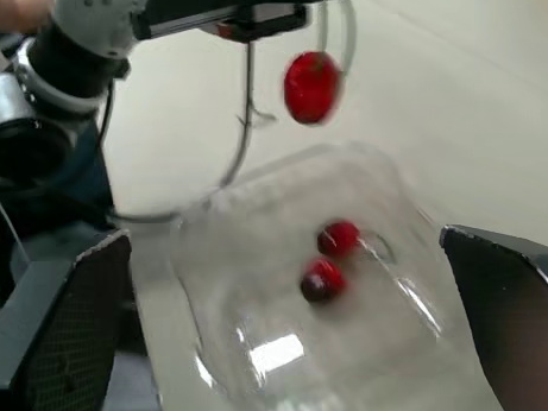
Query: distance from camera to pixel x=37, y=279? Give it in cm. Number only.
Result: 7.0
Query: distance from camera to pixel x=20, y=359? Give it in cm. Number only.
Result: 5.7
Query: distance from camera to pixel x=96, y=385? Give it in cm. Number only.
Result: 7.6
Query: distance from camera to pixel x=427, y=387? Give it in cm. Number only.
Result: 27.6
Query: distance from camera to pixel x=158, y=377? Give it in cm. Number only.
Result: 32.5
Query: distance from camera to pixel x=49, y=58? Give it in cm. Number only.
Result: 30.0
